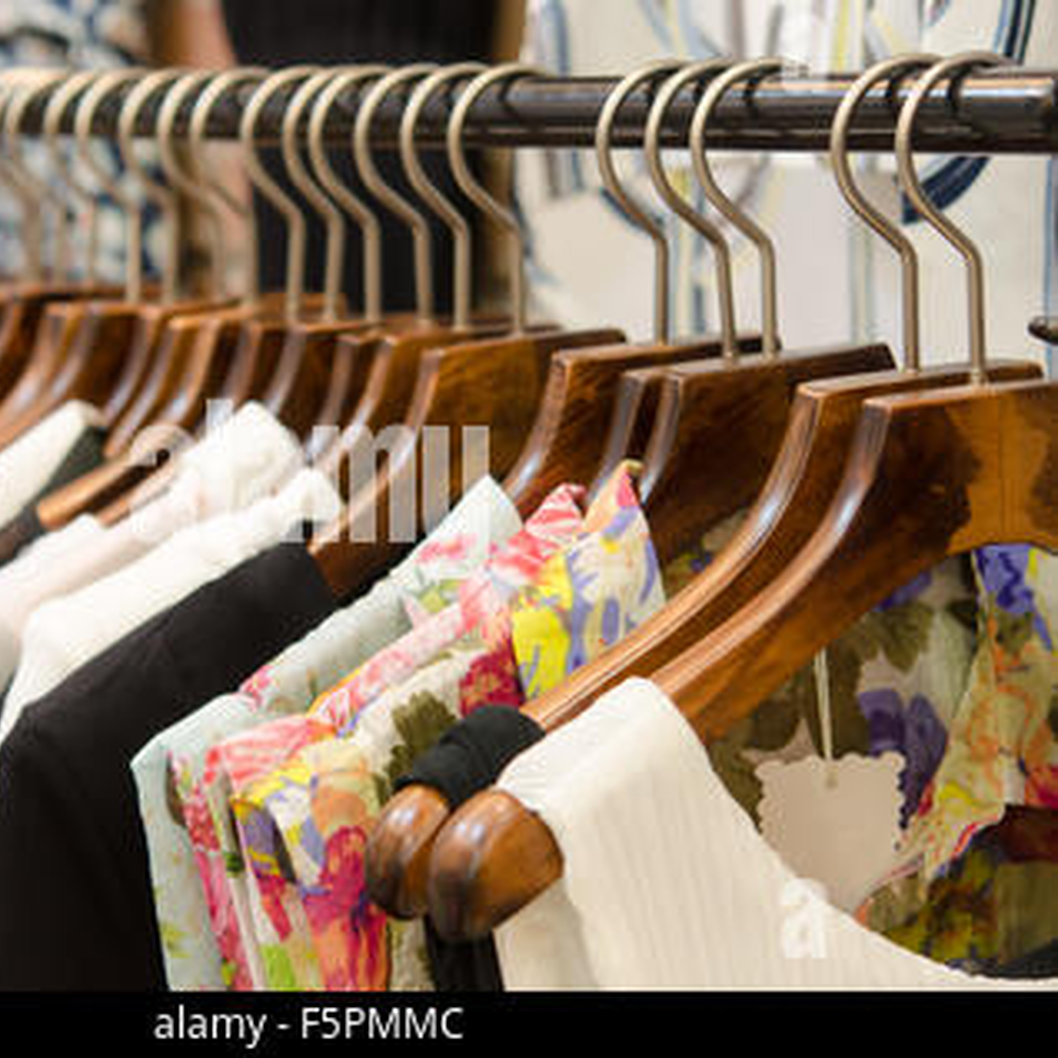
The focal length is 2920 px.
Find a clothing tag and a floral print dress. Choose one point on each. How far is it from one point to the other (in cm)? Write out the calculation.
Clothing tag: pixel (836, 820), depth ≈ 107.4 cm
Floral print dress: pixel (407, 726), depth ≈ 95.4 cm
Difference across the image ≈ 16.7 cm
Depth difference = 107.4 - 95.4 = 12.0 cm
Total distance = sqrt(difference across the image^2 + depth difference^2) = sqrt(16.7^2 + 12.0^2) = 20.6 cm
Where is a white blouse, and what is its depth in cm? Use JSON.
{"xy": [141, 600], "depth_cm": 109.0}
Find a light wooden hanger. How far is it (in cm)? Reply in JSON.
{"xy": [740, 557], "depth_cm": 97.0}
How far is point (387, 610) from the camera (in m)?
1.032
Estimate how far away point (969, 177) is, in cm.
120.5
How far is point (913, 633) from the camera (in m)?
1.102
